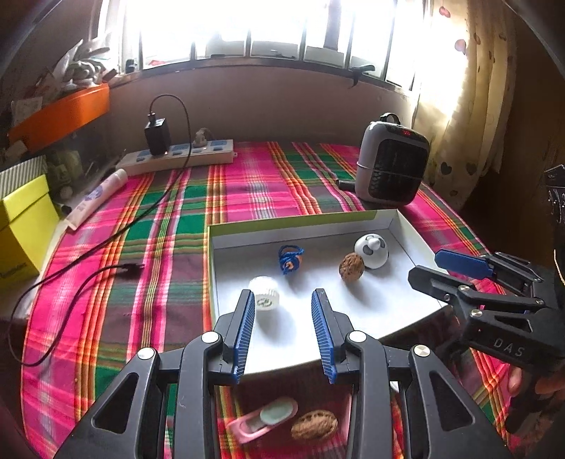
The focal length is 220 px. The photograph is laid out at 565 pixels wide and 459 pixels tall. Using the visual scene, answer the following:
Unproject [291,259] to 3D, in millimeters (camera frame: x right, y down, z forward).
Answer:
(8, 19, 210)

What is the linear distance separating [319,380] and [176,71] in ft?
2.062

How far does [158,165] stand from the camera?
356 millimetres

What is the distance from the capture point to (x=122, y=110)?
1.192ft

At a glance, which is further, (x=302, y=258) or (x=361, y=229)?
(x=361, y=229)

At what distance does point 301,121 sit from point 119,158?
49.2 cm

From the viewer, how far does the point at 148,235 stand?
9.41 inches

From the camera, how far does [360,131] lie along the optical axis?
57.7 cm

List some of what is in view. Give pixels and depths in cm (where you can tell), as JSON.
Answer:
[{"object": "power strip", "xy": [177, 157], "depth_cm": 35.9}, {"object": "tube", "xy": [95, 198]}, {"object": "white ribbed cap", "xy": [264, 298], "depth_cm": 17.4}, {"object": "shallow white tray", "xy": [300, 226], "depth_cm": 24.1}, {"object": "loose black cable", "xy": [101, 245]}, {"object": "pink clip", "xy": [263, 418], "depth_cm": 10.4}]

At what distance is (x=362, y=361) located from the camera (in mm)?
63

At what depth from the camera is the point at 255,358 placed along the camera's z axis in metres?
0.154

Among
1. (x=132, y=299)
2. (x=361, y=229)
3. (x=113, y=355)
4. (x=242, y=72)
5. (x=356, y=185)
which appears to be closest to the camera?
(x=113, y=355)

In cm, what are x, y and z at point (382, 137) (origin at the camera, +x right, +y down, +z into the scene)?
(14.0, -14.3, 25.7)

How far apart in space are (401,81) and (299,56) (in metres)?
0.372

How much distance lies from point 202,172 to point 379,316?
356mm

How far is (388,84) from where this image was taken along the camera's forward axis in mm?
500

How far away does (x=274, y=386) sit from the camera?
0.140 meters

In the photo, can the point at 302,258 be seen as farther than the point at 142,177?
No
